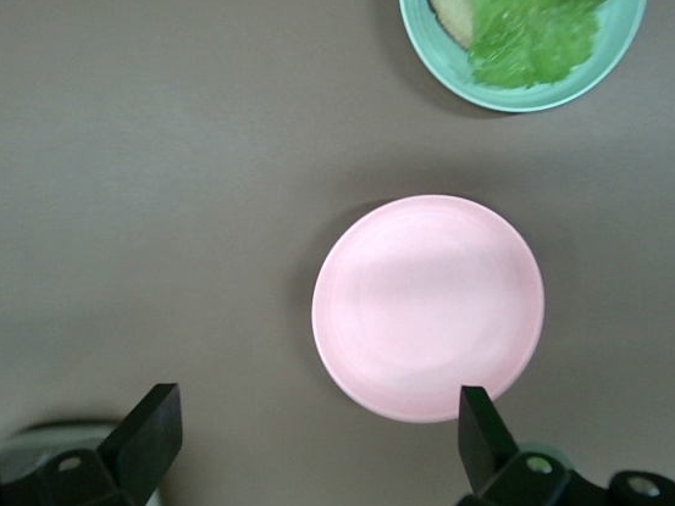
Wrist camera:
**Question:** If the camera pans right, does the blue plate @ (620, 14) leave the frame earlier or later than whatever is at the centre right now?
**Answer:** Later.

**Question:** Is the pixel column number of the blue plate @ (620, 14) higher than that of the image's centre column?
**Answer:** Yes.

